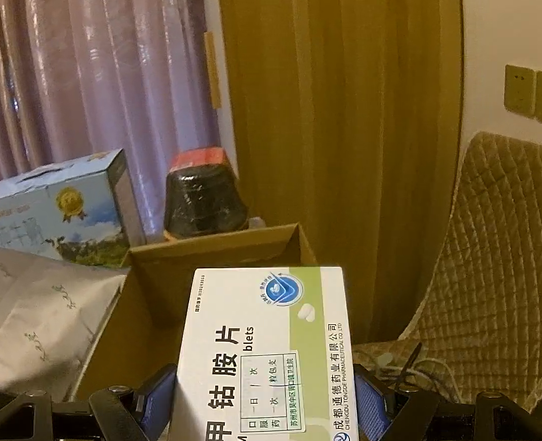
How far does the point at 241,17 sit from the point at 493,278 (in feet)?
2.126

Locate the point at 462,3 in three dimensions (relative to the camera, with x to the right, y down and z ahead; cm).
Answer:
(40.4, -48.3, 63.7)

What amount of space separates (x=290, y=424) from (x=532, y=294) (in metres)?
0.575

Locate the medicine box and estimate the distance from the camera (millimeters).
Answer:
(269,365), 125 millimeters

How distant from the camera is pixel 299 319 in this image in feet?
0.455

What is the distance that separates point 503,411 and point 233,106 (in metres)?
0.664

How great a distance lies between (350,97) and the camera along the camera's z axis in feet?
2.287

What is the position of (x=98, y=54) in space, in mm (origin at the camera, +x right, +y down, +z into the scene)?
(-655, -676, 1267)

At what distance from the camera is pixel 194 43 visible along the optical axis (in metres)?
1.303

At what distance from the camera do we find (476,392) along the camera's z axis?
0.606m

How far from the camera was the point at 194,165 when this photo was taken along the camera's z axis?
1.734 ft

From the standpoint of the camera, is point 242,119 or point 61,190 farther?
point 242,119

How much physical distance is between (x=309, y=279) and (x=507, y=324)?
58.7cm

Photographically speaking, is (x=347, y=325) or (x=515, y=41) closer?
(x=347, y=325)

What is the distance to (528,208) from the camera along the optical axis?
52.0cm

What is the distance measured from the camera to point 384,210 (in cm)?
81.5

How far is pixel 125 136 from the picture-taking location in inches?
55.40

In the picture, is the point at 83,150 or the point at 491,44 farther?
the point at 83,150
